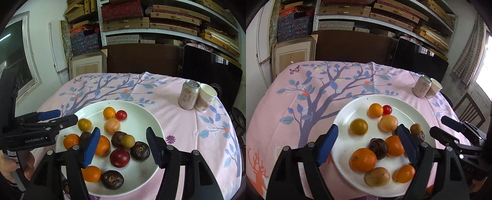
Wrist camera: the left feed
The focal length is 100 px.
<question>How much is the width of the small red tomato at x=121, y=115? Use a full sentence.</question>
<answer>The small red tomato at x=121, y=115 measures 1.2 inches across.</answer>
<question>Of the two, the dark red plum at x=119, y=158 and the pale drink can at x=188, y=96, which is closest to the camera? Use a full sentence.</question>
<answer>Between the dark red plum at x=119, y=158 and the pale drink can at x=188, y=96, the one more in the foreground is the dark red plum.</answer>
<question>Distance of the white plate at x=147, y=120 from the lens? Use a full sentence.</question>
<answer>The range from the camera to the white plate at x=147, y=120 is 9.2 inches.</answer>
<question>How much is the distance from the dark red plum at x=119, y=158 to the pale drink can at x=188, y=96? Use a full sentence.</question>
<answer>From the dark red plum at x=119, y=158 to the pale drink can at x=188, y=96 it is 10.4 inches.</answer>
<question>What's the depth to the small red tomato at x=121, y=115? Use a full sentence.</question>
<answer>The range from the camera to the small red tomato at x=121, y=115 is 10.0 inches.</answer>
